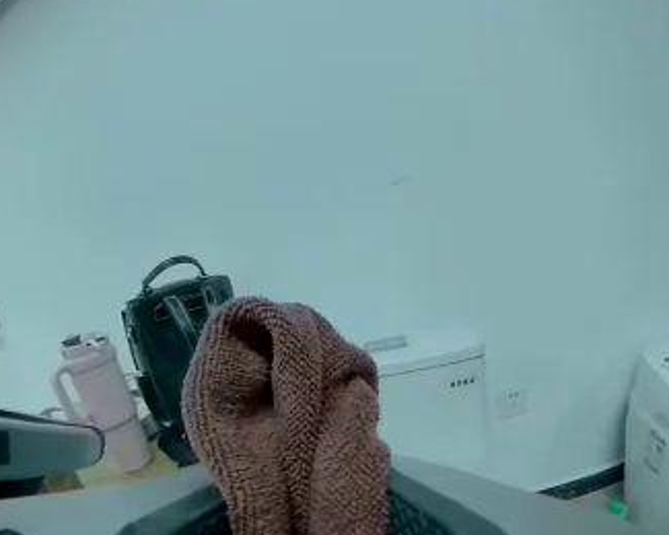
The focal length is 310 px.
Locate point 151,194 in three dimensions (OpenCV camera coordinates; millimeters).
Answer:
(-516, -213, 791)

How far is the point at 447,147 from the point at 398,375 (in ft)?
1.723

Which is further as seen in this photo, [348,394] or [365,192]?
[365,192]

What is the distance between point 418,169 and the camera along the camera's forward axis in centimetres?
70.2

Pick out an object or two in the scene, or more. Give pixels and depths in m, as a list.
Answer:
- cloth (291, 447): 0.069 m
- toilet (441, 377): 0.515 m

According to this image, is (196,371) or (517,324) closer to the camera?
(196,371)

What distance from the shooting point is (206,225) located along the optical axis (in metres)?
0.778

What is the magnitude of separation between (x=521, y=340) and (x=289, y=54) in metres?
0.929

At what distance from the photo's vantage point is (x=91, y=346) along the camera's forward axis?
429 mm

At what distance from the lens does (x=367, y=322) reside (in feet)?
2.432

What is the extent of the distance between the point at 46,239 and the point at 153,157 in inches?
22.37

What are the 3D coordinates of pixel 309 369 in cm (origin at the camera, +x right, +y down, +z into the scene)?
(-0.6, 2.7, 7.8)

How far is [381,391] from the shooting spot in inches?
20.88

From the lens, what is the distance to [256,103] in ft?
2.408

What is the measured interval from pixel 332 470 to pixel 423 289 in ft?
2.249

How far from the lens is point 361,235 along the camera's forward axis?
0.730 m

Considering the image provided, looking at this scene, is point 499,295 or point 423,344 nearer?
point 423,344

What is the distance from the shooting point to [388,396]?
530 millimetres
